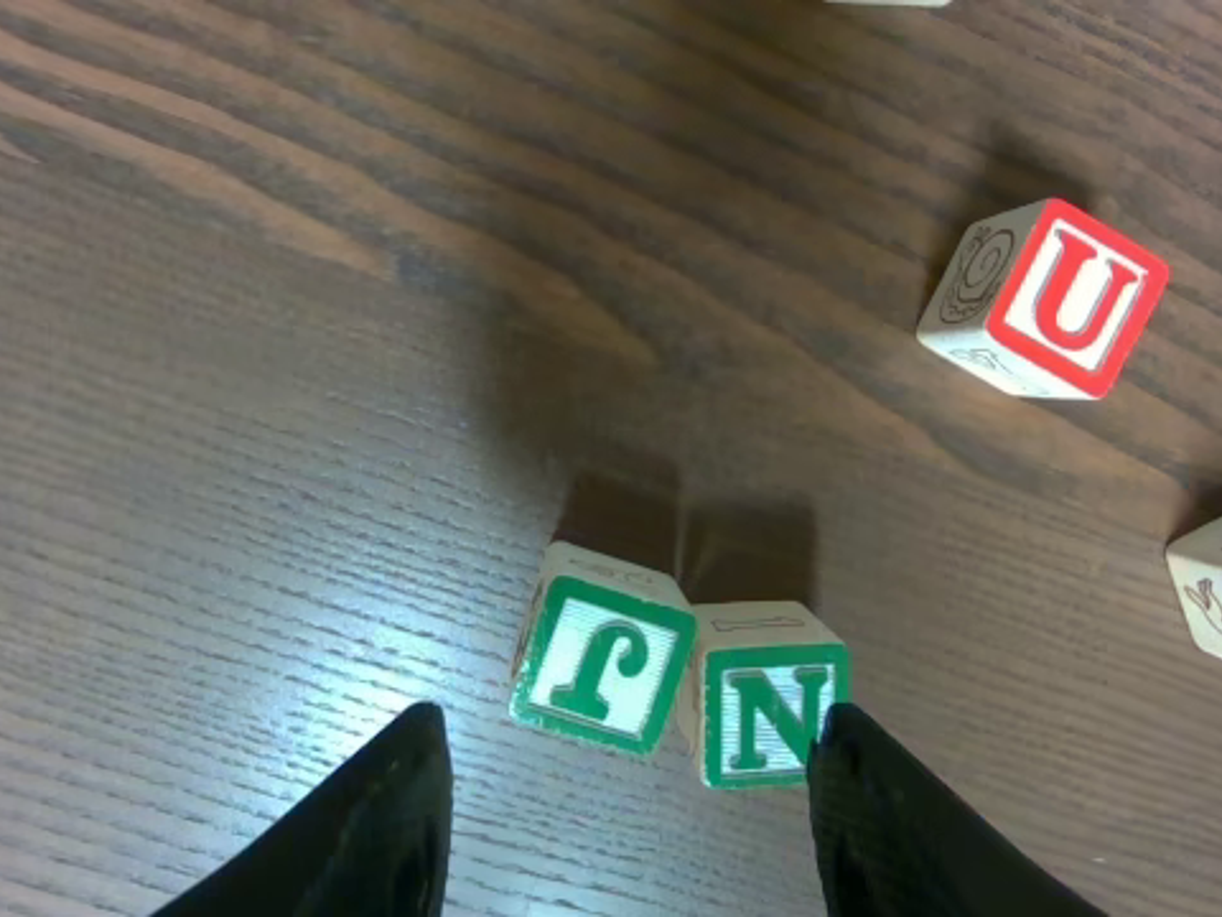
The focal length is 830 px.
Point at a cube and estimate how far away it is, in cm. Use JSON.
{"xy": [609, 627], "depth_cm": 15.7}
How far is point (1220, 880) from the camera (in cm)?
21.2
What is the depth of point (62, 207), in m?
0.167
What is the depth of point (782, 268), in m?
0.184
